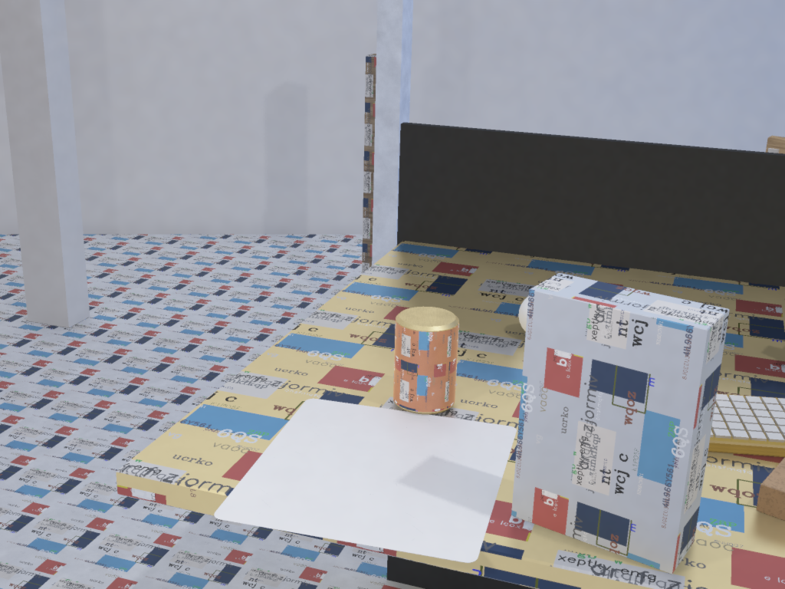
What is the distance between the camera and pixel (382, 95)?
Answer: 303.5cm
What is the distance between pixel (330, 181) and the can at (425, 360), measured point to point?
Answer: 350.6cm
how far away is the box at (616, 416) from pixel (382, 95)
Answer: 233.3cm
